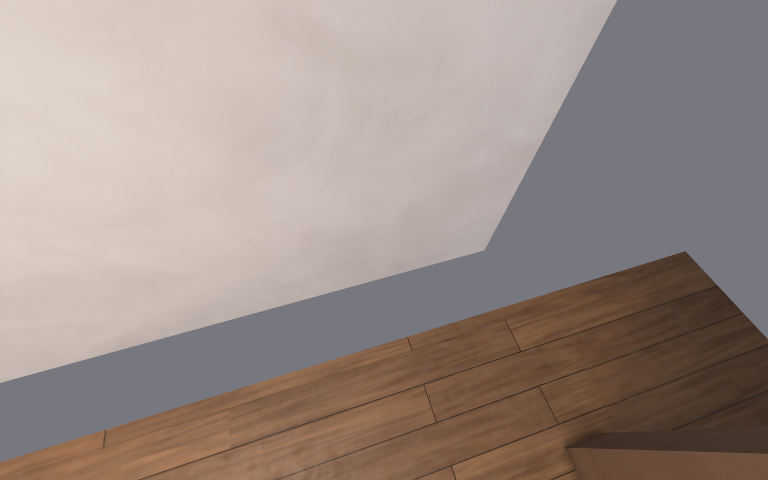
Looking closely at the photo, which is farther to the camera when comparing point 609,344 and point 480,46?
point 609,344

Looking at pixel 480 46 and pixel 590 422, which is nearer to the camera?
pixel 480 46

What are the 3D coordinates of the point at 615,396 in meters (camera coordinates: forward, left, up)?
(1.267, -0.919, -0.621)

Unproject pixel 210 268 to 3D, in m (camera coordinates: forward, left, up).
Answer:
(1.073, 0.583, -0.096)

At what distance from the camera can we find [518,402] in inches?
49.37

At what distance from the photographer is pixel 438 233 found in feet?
4.391

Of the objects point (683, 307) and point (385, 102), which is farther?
point (683, 307)

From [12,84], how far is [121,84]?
0.148 metres

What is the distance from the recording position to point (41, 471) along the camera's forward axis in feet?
3.713

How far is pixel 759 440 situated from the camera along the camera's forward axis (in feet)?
2.036

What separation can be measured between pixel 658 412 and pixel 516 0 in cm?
152.1

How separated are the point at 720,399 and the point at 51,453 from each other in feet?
8.353

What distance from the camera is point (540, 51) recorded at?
29.76 inches

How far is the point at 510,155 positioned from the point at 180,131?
0.924 metres

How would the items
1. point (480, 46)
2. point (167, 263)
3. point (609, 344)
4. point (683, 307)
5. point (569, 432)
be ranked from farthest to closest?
point (683, 307) > point (609, 344) > point (569, 432) > point (167, 263) > point (480, 46)

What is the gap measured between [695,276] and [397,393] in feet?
5.079

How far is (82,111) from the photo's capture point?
57.6 centimetres

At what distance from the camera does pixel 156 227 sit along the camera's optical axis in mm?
854

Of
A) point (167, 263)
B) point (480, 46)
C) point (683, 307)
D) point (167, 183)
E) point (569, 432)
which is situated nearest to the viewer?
point (480, 46)

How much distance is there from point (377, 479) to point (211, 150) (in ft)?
3.863

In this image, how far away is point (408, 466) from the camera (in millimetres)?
1143

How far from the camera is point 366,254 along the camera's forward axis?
130.5 cm

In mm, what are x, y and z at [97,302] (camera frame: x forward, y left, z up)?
(1044, 937, -204)
